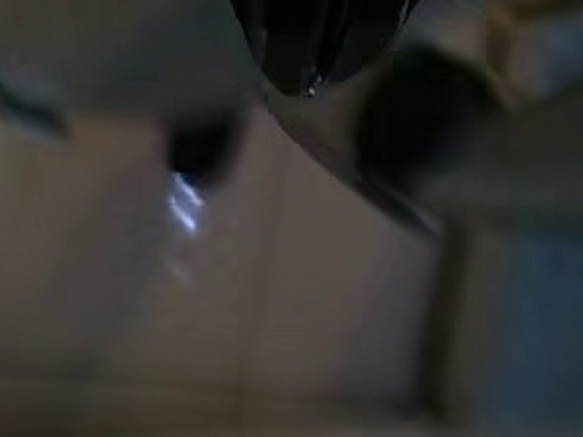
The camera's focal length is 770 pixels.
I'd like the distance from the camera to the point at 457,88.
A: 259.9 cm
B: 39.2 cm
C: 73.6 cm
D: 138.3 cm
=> B: 39.2 cm
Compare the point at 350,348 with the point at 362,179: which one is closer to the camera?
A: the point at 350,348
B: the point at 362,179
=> B: the point at 362,179
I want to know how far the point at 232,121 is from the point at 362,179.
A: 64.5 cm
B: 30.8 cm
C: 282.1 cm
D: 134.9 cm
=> B: 30.8 cm
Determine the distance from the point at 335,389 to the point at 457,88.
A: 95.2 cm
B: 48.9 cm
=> B: 48.9 cm
